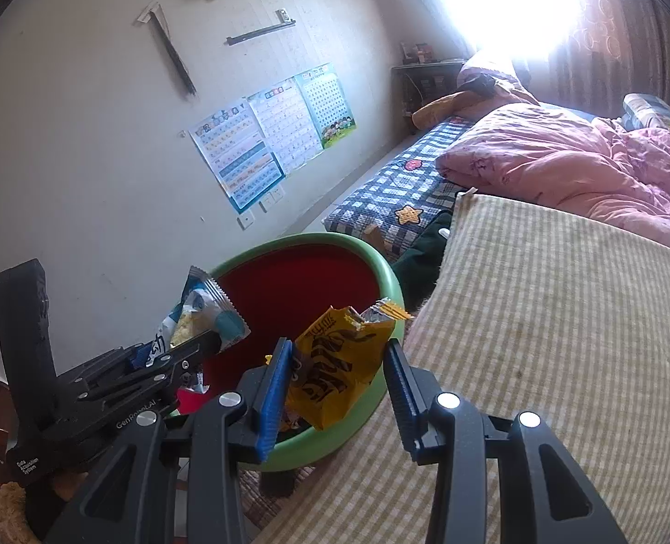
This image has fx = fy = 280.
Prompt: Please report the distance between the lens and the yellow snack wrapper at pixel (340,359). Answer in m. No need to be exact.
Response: Approximately 0.11 m

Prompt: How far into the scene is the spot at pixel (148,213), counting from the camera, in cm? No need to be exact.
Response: Approximately 114 cm

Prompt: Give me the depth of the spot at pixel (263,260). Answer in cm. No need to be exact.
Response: Approximately 32 cm

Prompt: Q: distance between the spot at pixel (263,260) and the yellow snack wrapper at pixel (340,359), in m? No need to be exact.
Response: Approximately 0.23 m

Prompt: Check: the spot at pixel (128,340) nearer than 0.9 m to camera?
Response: No

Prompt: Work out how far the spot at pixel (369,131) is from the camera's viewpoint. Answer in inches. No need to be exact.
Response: Approximately 82 in

